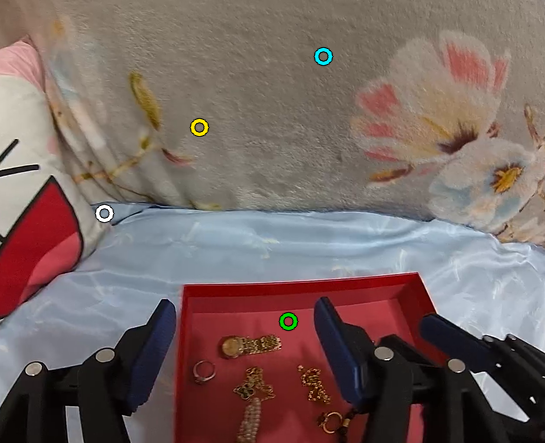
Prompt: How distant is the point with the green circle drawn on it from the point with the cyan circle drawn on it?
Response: Estimated: 25.4 centimetres.

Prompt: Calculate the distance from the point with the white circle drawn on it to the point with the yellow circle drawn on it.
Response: Close to 19.2 centimetres.

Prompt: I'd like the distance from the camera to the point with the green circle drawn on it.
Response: About 25.2 centimetres.

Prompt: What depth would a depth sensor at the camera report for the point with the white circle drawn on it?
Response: The depth is 32.3 centimetres.

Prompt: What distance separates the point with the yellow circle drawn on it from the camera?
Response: Somewhere near 26.7 centimetres.

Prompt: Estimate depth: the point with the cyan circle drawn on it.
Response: It's about 20.5 centimetres away.

